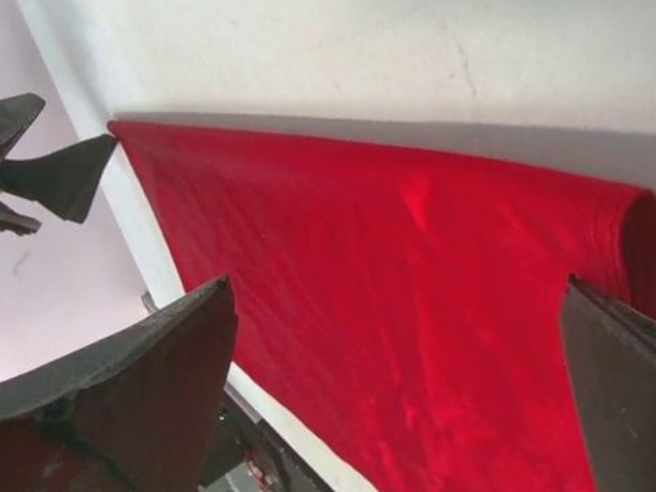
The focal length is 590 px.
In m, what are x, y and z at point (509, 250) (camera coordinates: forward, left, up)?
(0.158, -0.050, -0.001)

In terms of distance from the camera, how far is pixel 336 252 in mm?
259

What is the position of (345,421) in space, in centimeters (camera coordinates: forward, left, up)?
(36.0, -1.2, -10.6)

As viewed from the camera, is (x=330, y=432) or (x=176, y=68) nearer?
(x=176, y=68)

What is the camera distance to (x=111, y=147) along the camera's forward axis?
514mm

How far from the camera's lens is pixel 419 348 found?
0.769ft

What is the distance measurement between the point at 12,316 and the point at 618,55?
859 mm

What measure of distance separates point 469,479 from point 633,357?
17.4cm

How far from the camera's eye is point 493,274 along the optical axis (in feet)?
0.560

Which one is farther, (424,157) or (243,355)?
(243,355)

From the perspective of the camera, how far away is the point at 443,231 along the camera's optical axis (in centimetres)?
17.9

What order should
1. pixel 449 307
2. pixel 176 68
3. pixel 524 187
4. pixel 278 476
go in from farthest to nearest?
pixel 278 476
pixel 176 68
pixel 449 307
pixel 524 187

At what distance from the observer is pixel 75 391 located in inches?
3.26

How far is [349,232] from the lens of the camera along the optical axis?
23.9 centimetres

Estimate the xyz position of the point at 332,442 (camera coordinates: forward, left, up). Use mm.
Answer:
(404, -4, -132)

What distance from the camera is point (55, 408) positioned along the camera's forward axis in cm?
7.6

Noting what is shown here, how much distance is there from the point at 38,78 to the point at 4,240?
20.7cm

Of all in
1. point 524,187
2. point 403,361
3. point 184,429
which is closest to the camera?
point 184,429

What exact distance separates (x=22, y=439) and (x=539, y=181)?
11.6 cm

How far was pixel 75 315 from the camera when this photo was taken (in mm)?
865

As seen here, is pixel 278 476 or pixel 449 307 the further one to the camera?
pixel 278 476

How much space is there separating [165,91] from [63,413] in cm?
31.8

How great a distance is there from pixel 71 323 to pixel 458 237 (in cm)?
80.0
